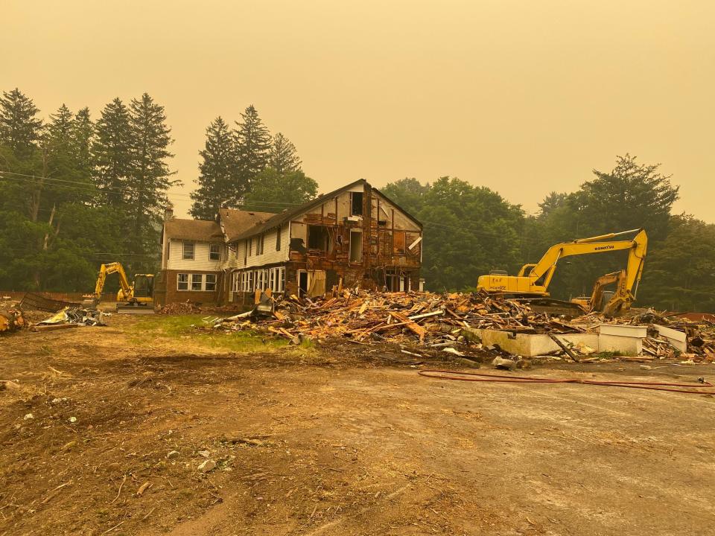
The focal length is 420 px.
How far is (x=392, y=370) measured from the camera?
1105cm

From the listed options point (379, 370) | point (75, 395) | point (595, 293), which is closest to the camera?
point (75, 395)

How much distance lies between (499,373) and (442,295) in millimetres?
11130

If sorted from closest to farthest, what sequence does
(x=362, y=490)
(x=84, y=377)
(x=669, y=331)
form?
(x=362, y=490) → (x=84, y=377) → (x=669, y=331)

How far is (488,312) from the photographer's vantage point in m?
18.1

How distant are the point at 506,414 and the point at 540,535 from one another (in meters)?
3.51

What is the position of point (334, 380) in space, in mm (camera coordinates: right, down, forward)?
(-509, 2449, 9078)

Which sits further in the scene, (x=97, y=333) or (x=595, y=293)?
(x=595, y=293)

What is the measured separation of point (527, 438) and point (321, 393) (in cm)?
365

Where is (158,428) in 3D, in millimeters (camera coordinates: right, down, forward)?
(-2588, 2085, 5434)

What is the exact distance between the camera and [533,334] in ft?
44.2

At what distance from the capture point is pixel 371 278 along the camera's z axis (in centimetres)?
2842

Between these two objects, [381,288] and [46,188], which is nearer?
[381,288]

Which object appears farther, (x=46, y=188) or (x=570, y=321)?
(x=46, y=188)

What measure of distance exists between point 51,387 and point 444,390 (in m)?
7.36

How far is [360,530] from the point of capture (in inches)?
131

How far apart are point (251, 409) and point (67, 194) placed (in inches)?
2363

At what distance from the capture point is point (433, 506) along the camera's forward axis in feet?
12.0

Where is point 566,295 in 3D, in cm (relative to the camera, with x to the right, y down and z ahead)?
(3017, 393, 6041)

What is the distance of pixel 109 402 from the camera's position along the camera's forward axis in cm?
668

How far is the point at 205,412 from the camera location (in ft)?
20.2

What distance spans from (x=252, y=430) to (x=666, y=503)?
448 centimetres

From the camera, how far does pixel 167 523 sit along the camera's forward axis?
3.40 metres
